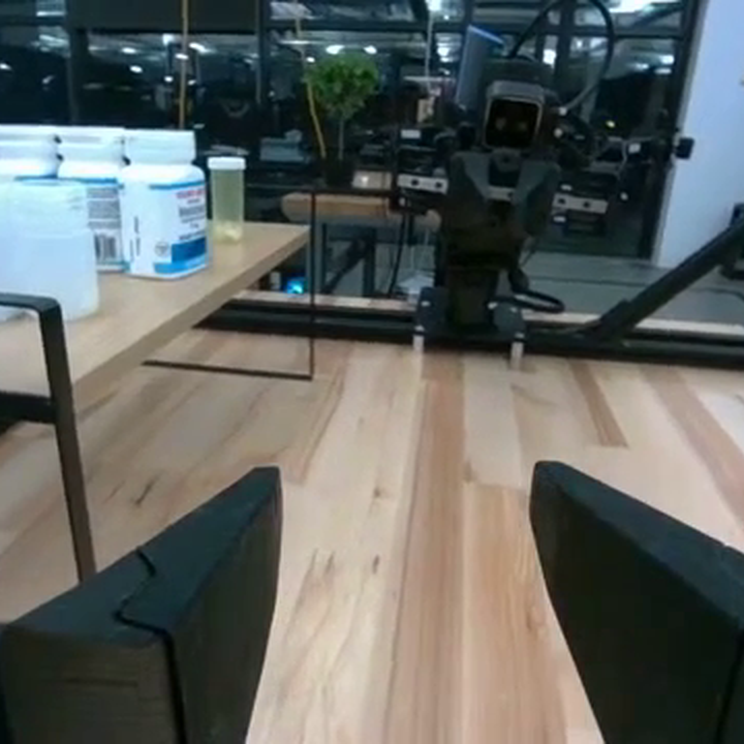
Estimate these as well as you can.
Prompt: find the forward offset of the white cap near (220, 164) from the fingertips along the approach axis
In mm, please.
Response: ~409 millimetres

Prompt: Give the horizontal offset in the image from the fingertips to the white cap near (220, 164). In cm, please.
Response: 10.1 centimetres to the left

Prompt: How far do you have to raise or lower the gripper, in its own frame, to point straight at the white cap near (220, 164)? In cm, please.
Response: 3.7 centimetres up

